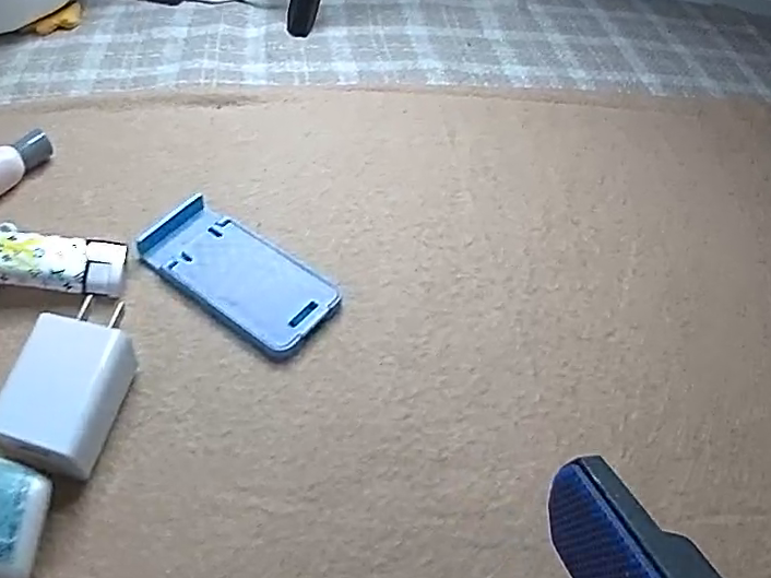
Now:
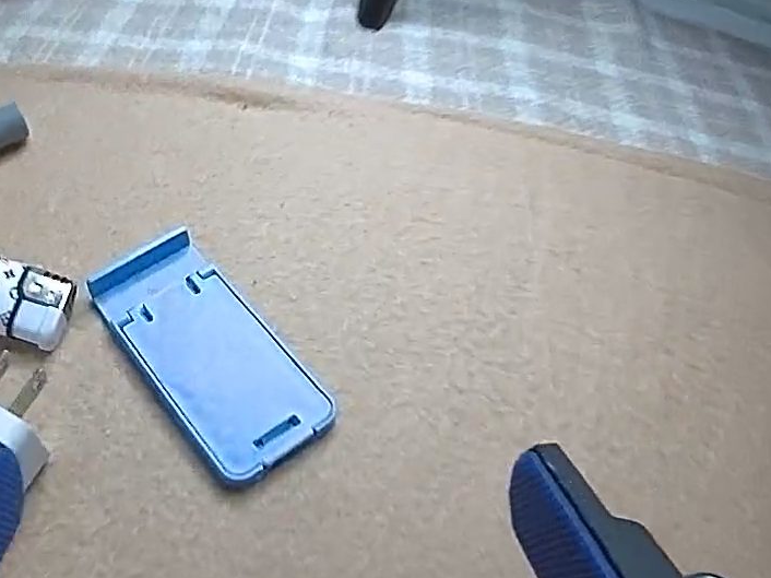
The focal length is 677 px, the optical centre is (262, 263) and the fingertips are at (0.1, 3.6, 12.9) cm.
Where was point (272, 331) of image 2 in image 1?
[282, 252]
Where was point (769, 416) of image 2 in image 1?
[667, 255]
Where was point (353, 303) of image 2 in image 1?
[334, 226]
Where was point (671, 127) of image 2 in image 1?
[552, 69]
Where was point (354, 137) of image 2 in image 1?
[308, 115]
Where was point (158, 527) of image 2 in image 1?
[233, 397]
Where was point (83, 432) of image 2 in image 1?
[159, 346]
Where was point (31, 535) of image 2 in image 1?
[137, 426]
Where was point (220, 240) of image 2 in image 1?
[224, 201]
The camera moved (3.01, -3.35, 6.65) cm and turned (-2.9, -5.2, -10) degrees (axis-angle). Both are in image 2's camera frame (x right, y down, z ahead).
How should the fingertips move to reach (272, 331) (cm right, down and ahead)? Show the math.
Match in image 1: (282, 252)
Lens distortion: small
Corrected for the turn = (282, 252) rotated by (2.9, 5.2, 10) degrees = (348, 227)
Parallax in y = 227 - 331 = -104 px
Pixels from centre = 227 - 263 = -36 px
Depth = (focal length · move down - pixels from centre · move ahead) / parallax = (677 · (-3.35) - (-36) · 6.65) / (-104) = (-2267.95 - (-239.4)) / (-104) = -2028.55 / (-104) = 19.5 cm
Right of the camera = (x - centre x) · depth / focal length = (272 - 262) · 19.5 / 677 = 0.3 cm
Down from the camera = (y - centre y) · depth / focal length = (331 - 263) · 19.5 / 677 = 2.0 cm
From the fingertips = (right, down, depth) - fingertips = (0.3, 2.0, 19.5) - (0.1, 3.6, 12.9) = (0.2, -1.6, 6.6) cm
Between the fingers? no
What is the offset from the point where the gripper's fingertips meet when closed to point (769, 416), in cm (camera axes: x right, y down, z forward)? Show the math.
Match in image 1: (667, 255)
Lens distortion: too large to triangulate
Depth ≈ 17.1 cm
Right of the camera ≈ 16.5 cm
Down from the camera ≈ 5.0 cm
From the fingertips = (right, down, depth) - fingertips = (16.5, 5.0, 17.1) - (0.1, 3.6, 12.9) = (16.4, 1.4, 4.2) cm
Between the fingers? no
